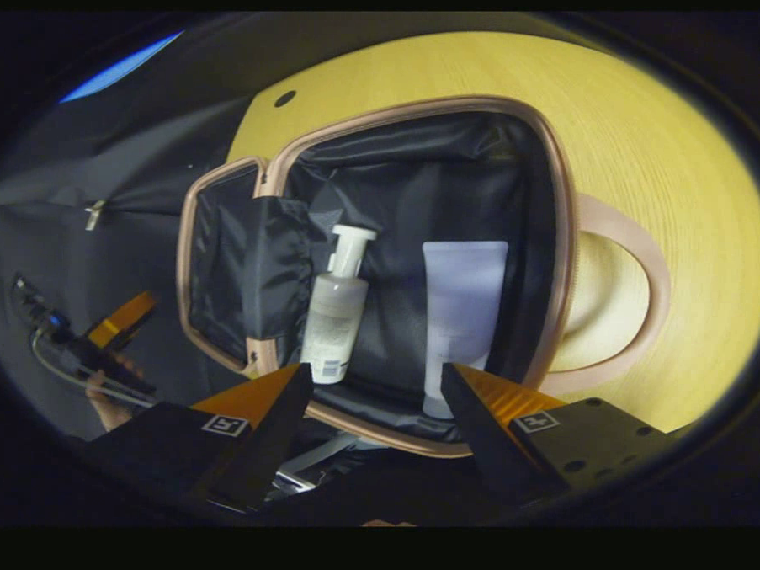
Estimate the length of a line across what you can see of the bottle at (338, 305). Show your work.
True size ≈ 4.8 cm
Opposite edges: (310, 300), (362, 310)
Size in pixels = √((362 - 310)² + (310 - 300)²) = 53 px
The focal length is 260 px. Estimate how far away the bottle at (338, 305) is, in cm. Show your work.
Depth = focal length · true size / size in pixels = 260 · 4.8 / 53 = 23.5 cm
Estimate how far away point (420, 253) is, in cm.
21.1
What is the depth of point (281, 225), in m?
0.225
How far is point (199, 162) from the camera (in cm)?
38.1
